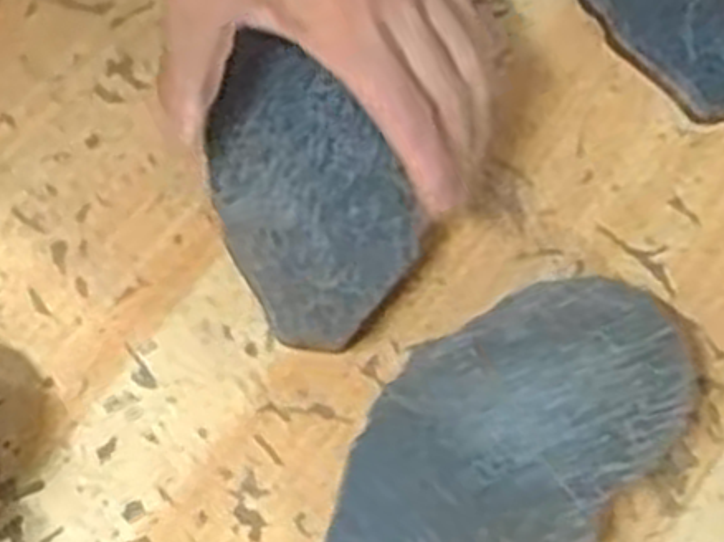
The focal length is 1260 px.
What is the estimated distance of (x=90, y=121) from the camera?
52.2cm

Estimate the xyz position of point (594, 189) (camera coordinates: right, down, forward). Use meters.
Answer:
(0.096, -0.034, 0.543)

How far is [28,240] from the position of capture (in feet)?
1.66

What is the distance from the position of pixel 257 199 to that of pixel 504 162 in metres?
0.11

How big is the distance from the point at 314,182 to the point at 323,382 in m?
0.08

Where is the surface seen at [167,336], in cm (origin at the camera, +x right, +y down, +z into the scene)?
(-7.8, 2.6, 50.1)

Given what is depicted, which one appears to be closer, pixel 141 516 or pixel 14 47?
pixel 141 516

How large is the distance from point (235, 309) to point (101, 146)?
90 mm

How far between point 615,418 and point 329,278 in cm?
12.0

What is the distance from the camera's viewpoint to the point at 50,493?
47.6 cm

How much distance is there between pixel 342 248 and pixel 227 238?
1.82 inches

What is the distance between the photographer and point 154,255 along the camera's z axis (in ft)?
1.67

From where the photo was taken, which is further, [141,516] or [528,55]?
[528,55]

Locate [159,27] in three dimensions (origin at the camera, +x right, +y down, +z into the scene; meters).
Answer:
(-0.087, -0.106, 0.540)

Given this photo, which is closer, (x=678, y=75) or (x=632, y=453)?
(x=632, y=453)

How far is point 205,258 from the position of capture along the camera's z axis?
0.51 metres

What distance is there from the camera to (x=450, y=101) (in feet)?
1.53

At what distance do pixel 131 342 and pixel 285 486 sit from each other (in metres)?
0.08

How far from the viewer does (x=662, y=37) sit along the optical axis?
54.4 centimetres

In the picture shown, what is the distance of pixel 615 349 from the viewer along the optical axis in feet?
1.63

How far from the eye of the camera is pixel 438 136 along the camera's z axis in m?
0.46
